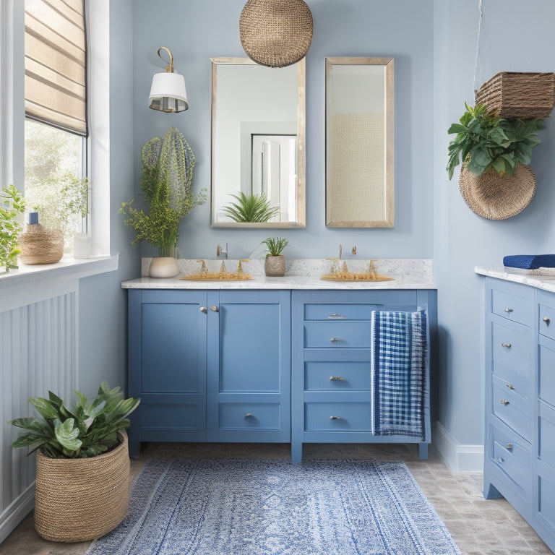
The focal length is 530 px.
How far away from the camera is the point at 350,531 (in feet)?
6.73

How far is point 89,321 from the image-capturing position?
2480 mm

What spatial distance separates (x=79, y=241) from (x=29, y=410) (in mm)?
795

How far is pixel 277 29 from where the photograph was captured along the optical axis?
2.88 meters

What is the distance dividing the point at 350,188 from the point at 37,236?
1795mm

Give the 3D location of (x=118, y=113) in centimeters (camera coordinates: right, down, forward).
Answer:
(-86, -89, 288)

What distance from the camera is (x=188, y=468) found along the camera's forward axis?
105 inches

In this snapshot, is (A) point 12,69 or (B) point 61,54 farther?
(B) point 61,54

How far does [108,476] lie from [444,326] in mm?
1752

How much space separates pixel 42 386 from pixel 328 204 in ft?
6.06

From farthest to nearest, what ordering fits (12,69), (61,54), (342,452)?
(342,452) > (61,54) > (12,69)

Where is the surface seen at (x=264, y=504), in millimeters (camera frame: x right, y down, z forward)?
(-57, 969, 2273)

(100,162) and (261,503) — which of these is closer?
(261,503)

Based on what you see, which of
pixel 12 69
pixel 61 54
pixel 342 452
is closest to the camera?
pixel 12 69

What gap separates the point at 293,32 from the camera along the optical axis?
289 cm

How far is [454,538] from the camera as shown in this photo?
6.55 feet

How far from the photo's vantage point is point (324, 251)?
3.22 m

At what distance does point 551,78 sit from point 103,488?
2479 millimetres

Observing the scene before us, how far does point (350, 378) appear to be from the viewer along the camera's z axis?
271 centimetres

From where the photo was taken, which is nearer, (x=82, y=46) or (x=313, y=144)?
(x=82, y=46)

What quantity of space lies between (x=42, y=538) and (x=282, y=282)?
152 centimetres

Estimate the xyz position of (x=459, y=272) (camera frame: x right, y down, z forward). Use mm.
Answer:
(898, -27, 2625)

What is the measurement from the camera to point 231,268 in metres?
3.20
